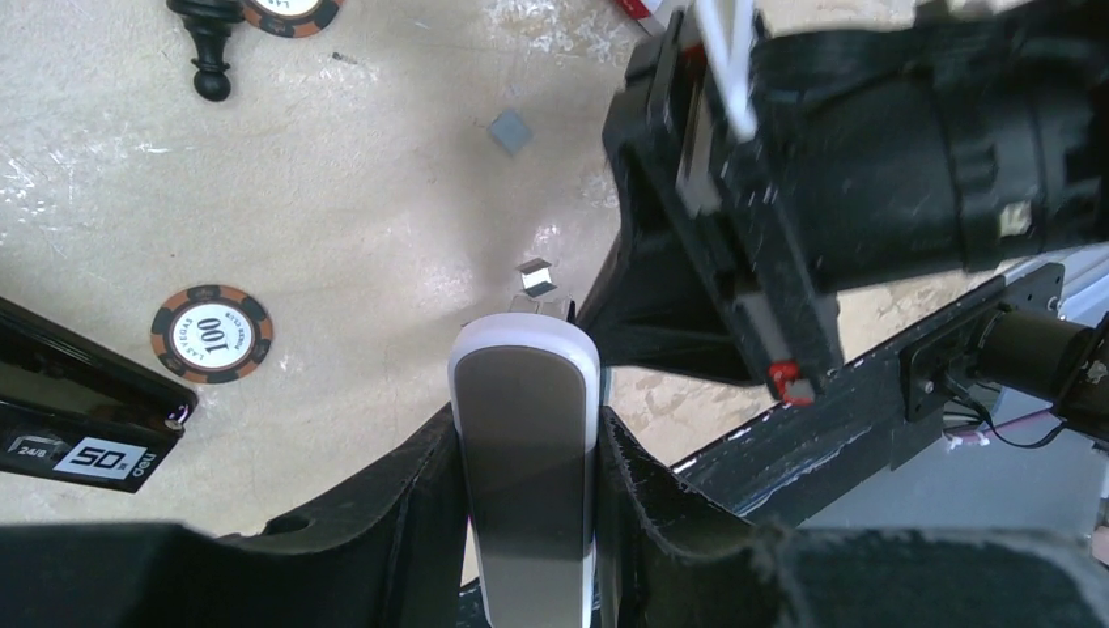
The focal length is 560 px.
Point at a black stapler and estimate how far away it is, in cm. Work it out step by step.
Location: (79, 427)
Opposite edges: (38, 477), (101, 346)
Size in pixels = √((101 - 38)² + (477 - 346)²) = 145 px
Real size ≈ 4.8 cm
Distance from the camera = focal length × real size / size in pixels = 560 × 4.8 / 145 = 18.5 cm
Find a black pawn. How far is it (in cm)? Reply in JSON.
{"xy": [208, 51], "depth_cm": 18.1}
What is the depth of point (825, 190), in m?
0.124
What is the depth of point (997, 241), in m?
0.121
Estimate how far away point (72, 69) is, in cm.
17.6
